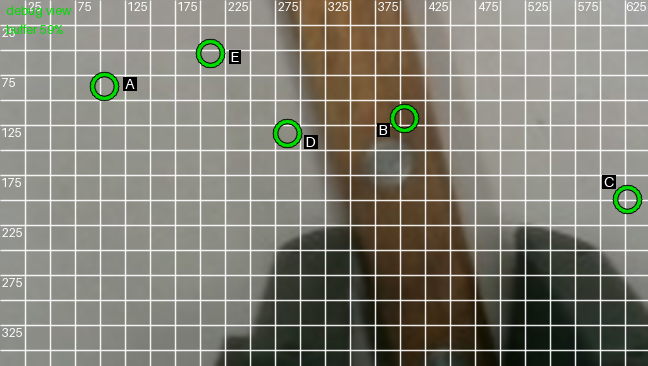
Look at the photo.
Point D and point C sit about 4.9 cm from each other.
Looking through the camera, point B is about 10.2 cm away.
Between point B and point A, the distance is 4.6 cm.
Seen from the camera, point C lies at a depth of 11.1 cm.
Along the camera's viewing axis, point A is 11.9 cm out.
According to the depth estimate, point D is 11.6 cm from the camera.
